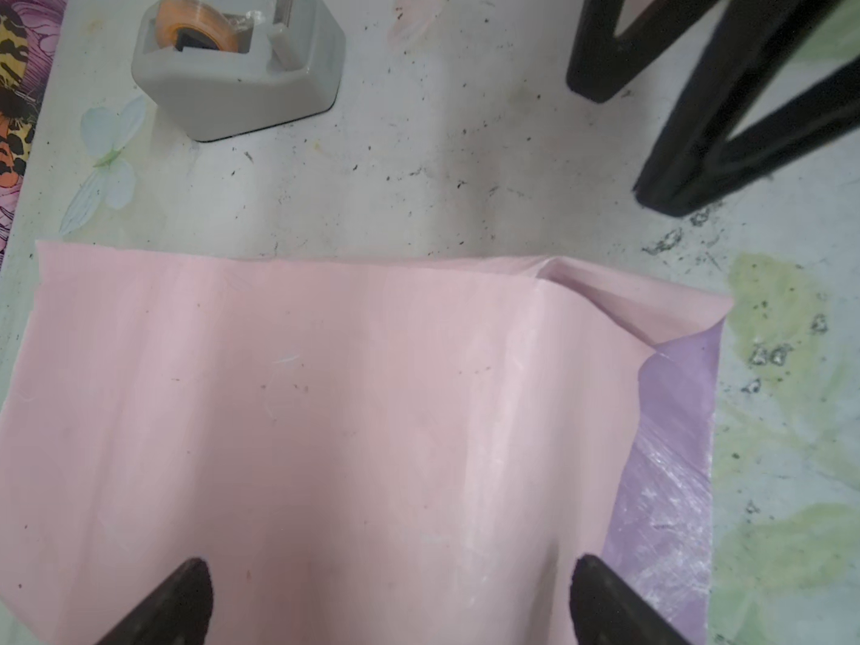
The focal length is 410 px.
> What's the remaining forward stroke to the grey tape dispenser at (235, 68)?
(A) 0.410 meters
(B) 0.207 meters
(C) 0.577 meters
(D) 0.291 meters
B
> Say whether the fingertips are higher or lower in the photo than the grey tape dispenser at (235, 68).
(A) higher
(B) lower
B
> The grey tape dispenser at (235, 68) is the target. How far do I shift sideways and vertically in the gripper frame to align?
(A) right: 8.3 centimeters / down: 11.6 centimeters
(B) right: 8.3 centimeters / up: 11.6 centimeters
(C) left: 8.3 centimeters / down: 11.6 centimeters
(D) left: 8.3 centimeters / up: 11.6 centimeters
D
